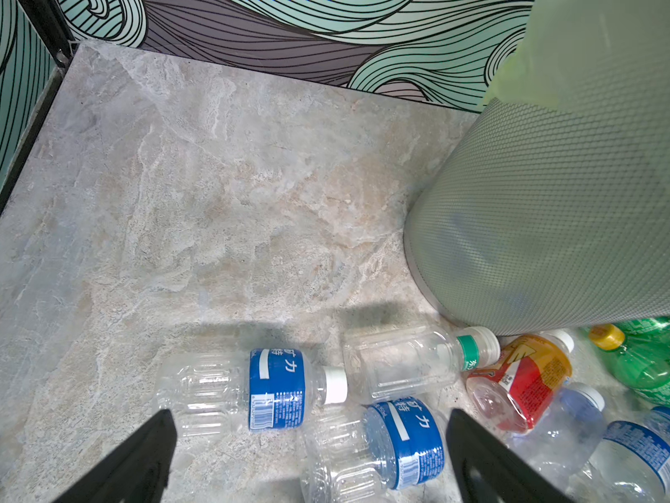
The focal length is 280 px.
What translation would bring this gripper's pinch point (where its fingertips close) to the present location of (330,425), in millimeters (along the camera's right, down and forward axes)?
(2, 112, 186)

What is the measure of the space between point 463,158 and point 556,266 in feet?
0.39

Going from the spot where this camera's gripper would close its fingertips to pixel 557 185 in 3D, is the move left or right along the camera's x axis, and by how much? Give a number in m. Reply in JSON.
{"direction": "right", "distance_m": 0.159}

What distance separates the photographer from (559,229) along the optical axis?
0.721ft

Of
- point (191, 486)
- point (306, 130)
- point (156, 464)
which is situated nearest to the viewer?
point (156, 464)

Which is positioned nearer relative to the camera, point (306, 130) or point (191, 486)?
point (191, 486)

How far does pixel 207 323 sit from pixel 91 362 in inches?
4.14

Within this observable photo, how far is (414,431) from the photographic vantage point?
0.820 ft

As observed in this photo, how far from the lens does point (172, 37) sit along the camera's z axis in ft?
1.31

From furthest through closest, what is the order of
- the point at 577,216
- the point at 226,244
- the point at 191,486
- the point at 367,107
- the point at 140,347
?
the point at 367,107
the point at 226,244
the point at 140,347
the point at 191,486
the point at 577,216

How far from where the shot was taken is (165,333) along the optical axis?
0.27 m

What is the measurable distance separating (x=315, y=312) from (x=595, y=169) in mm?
251

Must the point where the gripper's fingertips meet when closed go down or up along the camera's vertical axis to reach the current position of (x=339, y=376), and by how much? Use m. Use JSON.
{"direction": "down", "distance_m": 0.057}

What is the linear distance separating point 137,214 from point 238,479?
0.903ft

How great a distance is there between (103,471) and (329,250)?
30.0 cm

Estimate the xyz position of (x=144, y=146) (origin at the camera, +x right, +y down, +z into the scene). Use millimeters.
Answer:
(-241, -123, 336)

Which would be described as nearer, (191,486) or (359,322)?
(191,486)

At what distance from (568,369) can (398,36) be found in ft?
1.53

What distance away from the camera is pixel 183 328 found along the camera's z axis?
0.899ft

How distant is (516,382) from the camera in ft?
0.96

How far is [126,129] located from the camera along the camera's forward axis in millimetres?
338

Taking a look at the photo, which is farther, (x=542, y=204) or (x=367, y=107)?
(x=367, y=107)

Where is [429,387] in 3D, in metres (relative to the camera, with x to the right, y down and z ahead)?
(0.089, 0.123, 0.279)

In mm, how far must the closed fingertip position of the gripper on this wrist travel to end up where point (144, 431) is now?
50

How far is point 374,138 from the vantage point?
44.5cm

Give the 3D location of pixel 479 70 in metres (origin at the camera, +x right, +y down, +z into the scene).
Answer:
(0.245, -0.292, 0.512)

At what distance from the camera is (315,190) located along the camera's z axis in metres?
0.38
